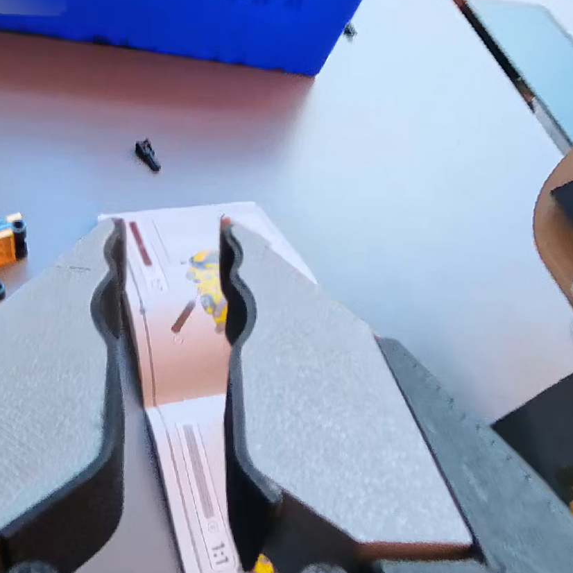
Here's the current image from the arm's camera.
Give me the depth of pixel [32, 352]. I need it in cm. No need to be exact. Approx. 8 cm
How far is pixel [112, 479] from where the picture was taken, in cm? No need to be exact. Approx. 7 cm
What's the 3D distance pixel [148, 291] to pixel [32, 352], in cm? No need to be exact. Approx. 18 cm
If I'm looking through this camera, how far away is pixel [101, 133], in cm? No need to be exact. Approx. 34 cm
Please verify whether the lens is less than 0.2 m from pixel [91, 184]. No
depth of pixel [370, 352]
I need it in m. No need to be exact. Approx. 0.10 m
